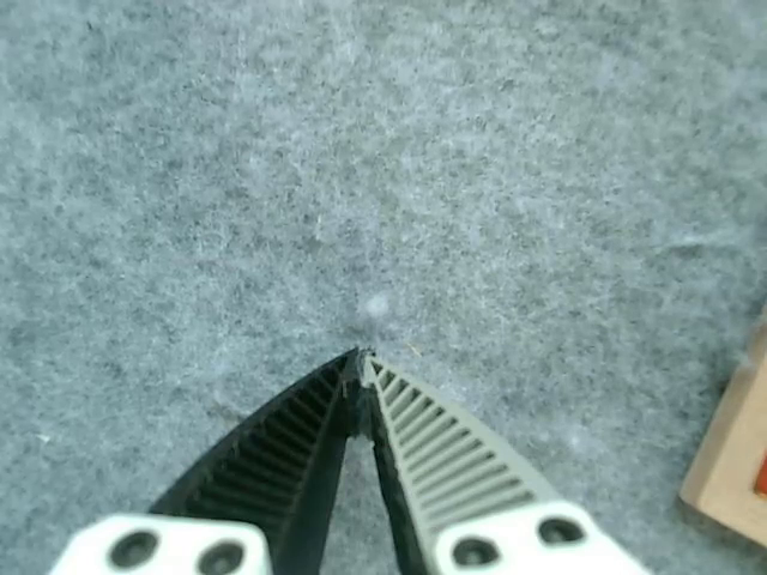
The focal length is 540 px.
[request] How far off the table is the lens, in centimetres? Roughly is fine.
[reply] 14 centimetres
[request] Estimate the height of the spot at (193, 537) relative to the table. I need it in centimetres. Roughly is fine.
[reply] 6 centimetres
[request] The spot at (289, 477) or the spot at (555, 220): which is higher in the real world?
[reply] the spot at (289, 477)
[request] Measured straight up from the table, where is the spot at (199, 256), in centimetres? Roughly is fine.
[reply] 0 centimetres
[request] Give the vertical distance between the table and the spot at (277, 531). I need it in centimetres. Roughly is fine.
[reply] 5 centimetres
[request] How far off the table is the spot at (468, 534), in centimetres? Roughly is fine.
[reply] 6 centimetres
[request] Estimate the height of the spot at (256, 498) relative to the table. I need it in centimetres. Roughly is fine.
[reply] 5 centimetres
